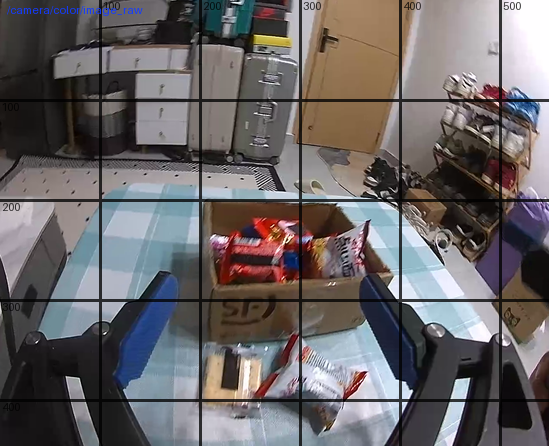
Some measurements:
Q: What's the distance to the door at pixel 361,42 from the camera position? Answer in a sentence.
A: Seen from the camera, the door at pixel 361,42 lies at a depth of 2.126 m.
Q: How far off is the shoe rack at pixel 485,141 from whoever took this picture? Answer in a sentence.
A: Relative to the camera, the shoe rack at pixel 485,141 sits at a depth of 1.368 m.
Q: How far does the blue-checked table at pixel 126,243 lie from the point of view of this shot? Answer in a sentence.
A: The camera sees the blue-checked table at pixel 126,243 at a depth of 0.461 m.
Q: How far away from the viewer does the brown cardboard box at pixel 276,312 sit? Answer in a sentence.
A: The distance between the lens and the brown cardboard box at pixel 276,312 is 0.327 m.
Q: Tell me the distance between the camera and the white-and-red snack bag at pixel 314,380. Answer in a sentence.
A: The photo places the white-and-red snack bag at pixel 314,380 at a depth of 0.275 m.
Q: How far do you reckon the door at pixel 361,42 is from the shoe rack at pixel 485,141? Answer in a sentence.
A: The distance of the door at pixel 361,42 from the shoe rack at pixel 485,141 is about 1.601 m.
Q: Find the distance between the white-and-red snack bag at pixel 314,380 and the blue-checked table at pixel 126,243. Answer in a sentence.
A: Between the white-and-red snack bag at pixel 314,380 and the blue-checked table at pixel 126,243, the distance is 0.413 m.
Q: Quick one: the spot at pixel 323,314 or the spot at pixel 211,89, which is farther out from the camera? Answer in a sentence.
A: Comparing the spot at pixel 211,89 with the spot at pixel 323,314, the object at greater depth is the spot at pixel 211,89.
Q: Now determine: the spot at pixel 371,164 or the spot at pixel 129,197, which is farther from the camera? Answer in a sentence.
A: As for the spot at pixel 371,164 and the spot at pixel 129,197, the farther away is the spot at pixel 371,164.
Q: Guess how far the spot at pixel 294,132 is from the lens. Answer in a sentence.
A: From where the picture was taken, the spot at pixel 294,132 is about 2.633 m away.
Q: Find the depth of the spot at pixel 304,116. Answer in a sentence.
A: The depth of the spot at pixel 304,116 is 2.552 m.
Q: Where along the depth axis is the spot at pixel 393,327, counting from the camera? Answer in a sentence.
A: The photo places the spot at pixel 393,327 at a depth of 0.083 m.
